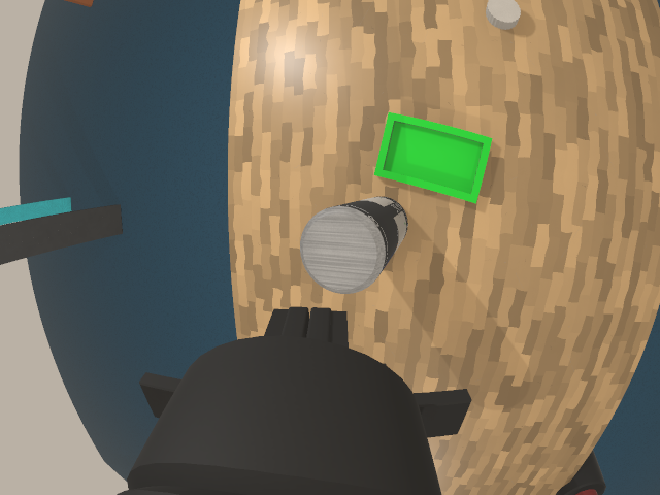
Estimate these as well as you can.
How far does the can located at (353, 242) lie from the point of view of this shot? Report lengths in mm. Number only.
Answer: 172
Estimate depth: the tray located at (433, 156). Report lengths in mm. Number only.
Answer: 265
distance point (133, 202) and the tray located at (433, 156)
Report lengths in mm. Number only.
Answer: 1660
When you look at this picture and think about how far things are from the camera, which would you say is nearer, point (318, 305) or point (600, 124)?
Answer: point (600, 124)
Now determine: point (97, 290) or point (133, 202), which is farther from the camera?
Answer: point (97, 290)
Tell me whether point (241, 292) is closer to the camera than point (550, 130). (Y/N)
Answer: N.
